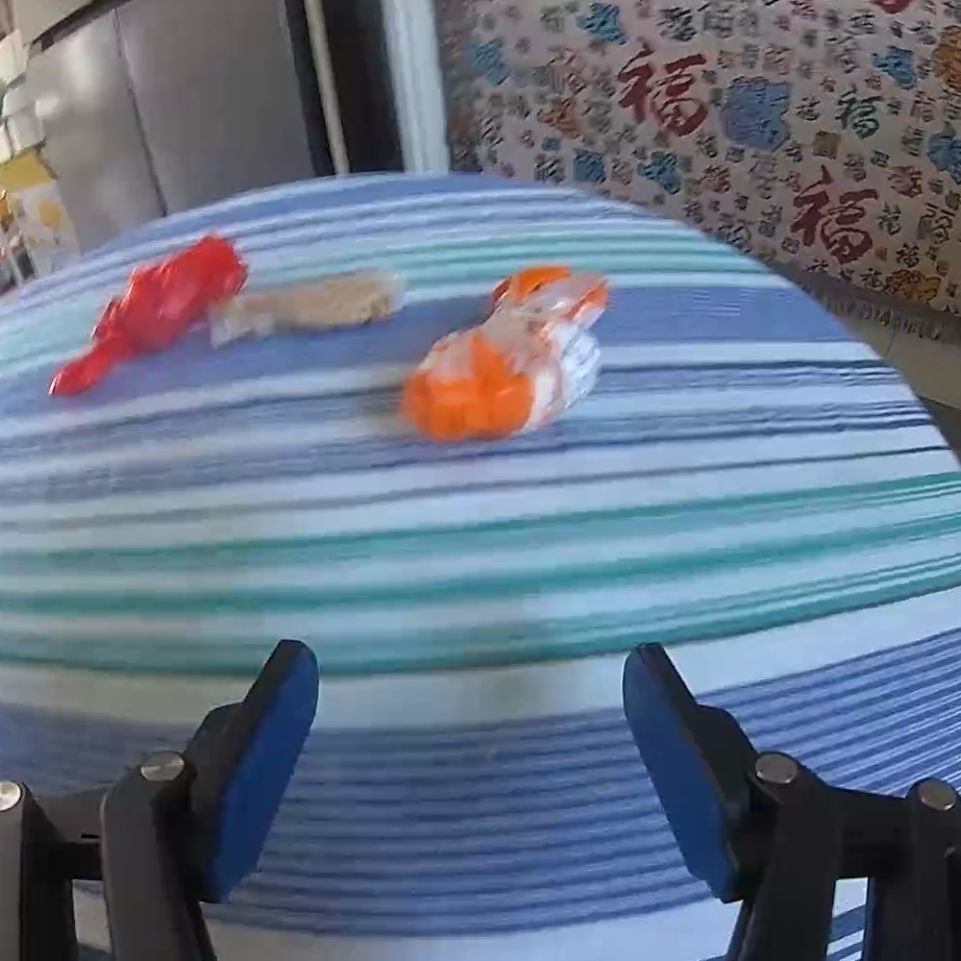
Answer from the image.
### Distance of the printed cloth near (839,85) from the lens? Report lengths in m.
Around 0.470 m.

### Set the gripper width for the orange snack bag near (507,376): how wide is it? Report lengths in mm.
Around 38 mm.

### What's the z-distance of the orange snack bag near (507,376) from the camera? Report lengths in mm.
Around 180 mm.

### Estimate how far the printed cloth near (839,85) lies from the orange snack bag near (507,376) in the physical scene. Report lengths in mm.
Around 671 mm.

